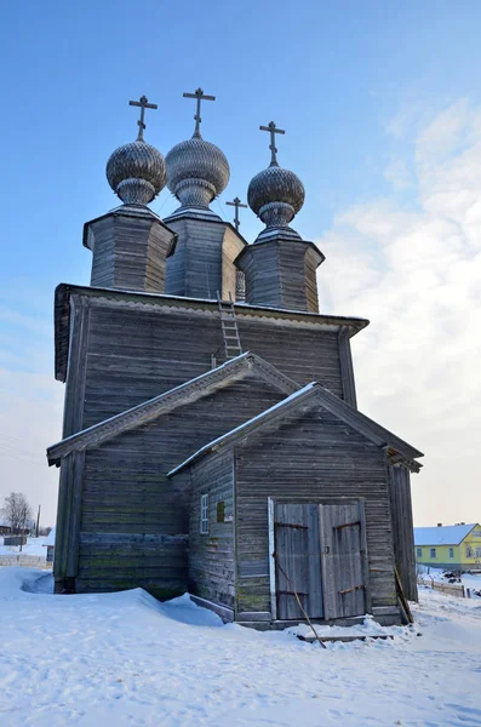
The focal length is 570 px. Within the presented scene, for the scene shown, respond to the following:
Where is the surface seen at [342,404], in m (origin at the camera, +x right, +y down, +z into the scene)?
(2.10, 0.84, 11.71)

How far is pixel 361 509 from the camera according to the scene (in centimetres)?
1143

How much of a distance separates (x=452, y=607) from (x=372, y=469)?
8.37 m

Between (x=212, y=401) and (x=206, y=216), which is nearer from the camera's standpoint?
(x=212, y=401)

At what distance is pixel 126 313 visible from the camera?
17.1 meters

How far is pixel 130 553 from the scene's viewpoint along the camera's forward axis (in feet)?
44.7

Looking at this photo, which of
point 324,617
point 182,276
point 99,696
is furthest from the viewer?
point 182,276

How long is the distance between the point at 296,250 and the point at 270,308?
13.2ft

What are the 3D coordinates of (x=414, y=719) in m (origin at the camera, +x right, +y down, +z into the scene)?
(1.67, 3.41, 5.44)

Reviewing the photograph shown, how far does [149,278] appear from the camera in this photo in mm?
19188

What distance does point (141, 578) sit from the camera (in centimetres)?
1348

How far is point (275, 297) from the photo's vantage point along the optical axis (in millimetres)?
20812

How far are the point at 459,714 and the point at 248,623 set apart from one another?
16.5 feet

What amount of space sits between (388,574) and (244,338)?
29.9 feet

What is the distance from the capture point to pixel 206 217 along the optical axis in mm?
23906

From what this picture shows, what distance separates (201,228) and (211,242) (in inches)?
29.3

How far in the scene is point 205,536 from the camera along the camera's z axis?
12.3 m

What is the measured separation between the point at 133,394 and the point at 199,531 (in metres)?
4.80

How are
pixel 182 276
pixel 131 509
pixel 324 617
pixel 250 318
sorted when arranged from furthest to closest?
pixel 182 276 → pixel 250 318 → pixel 131 509 → pixel 324 617

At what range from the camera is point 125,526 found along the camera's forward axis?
45.4ft

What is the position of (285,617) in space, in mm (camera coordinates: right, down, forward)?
(815, 4613, 10312)

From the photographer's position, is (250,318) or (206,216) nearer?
(250,318)
